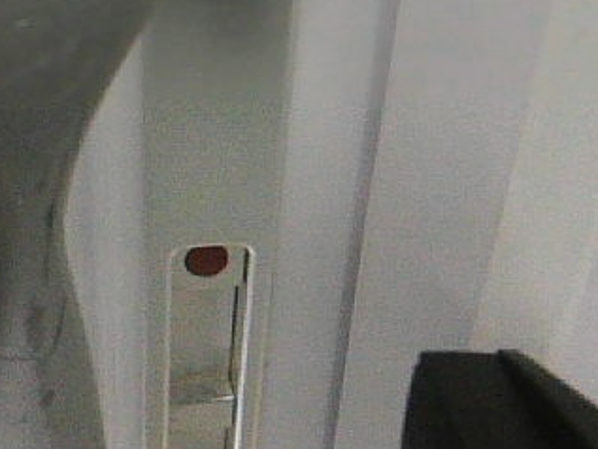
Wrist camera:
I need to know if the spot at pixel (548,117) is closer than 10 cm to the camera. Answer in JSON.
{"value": false}

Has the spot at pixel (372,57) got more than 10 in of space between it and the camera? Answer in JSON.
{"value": false}

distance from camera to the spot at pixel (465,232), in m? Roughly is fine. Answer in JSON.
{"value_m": 0.20}

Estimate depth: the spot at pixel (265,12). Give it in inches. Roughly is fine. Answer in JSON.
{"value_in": 7}

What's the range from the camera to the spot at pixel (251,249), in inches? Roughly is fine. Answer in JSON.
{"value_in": 8}

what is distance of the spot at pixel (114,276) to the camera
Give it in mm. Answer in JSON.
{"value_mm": 217}

